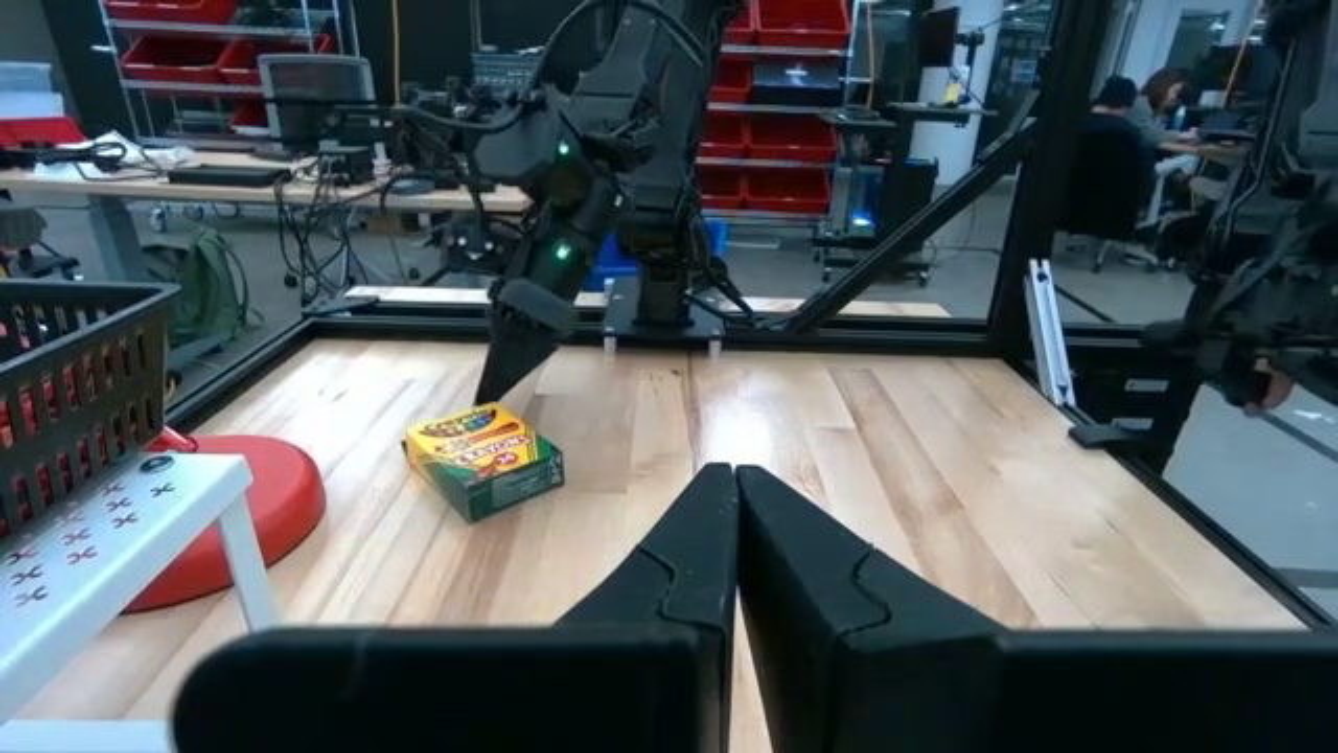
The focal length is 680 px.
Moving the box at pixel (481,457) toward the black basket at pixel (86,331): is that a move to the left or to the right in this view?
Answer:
left
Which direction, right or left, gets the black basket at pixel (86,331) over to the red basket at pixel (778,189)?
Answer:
right
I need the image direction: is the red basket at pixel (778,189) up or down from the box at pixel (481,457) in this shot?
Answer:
up
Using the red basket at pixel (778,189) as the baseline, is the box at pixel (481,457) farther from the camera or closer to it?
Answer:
closer
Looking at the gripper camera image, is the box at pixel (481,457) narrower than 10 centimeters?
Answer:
Yep.
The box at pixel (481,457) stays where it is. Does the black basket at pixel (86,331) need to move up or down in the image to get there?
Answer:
down
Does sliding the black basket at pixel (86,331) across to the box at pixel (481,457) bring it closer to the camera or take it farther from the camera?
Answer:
farther
